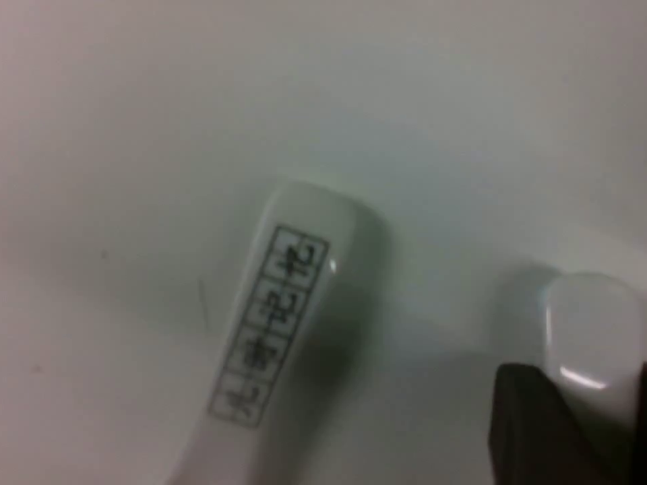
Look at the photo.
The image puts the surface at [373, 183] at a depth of 126 mm.
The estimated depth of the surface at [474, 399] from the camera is 132 mm.
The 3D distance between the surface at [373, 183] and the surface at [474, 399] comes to 52 mm.
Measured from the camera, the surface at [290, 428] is 131 mm away.
